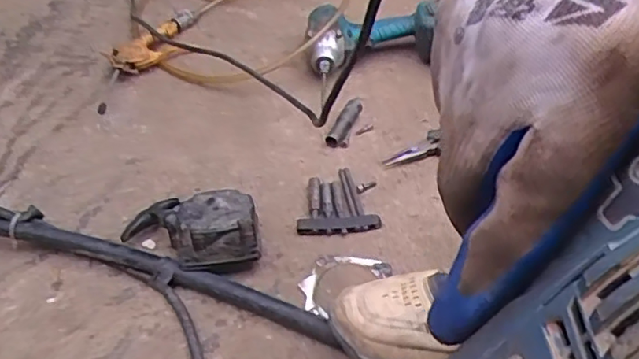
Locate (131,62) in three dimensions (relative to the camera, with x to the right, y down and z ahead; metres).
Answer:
(-0.270, -0.167, 0.870)

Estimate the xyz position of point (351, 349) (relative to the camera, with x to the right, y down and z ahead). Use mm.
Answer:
(27, 146, 523)

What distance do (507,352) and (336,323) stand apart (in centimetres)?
38.3

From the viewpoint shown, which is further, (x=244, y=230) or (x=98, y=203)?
(x=98, y=203)

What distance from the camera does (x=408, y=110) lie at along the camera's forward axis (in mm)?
818

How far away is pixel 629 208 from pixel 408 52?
77.7cm

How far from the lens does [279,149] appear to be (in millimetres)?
778

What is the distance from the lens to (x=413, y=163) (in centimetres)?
73.9

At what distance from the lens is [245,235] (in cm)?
61.4

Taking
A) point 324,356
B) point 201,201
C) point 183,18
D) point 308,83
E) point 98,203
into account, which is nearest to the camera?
point 324,356

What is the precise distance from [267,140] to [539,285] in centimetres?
64.4

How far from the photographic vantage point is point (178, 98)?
859mm

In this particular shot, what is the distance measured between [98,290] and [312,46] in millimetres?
433

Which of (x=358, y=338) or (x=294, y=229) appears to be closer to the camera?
(x=358, y=338)

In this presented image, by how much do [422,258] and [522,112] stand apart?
48.3 cm

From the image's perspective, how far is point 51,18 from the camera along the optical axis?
101.5 centimetres

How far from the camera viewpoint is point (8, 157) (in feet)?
2.59

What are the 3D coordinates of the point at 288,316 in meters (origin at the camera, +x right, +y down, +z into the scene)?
(-0.030, 0.130, 0.578)

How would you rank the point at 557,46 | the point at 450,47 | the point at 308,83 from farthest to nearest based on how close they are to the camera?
the point at 308,83
the point at 450,47
the point at 557,46

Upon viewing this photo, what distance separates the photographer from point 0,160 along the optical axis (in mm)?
785

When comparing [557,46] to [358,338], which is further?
[358,338]

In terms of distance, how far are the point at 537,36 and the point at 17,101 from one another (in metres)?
0.86

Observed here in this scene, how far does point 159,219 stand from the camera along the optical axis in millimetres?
649
